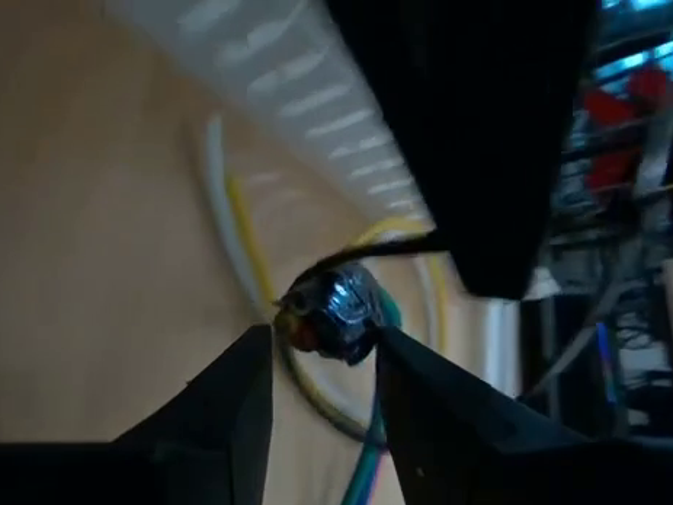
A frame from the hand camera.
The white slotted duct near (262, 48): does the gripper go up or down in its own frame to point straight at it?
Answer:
Up.
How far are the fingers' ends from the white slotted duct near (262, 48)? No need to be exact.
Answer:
0.08 metres.
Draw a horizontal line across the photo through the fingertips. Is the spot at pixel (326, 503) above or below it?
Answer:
Below.
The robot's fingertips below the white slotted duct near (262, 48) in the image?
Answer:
Yes.
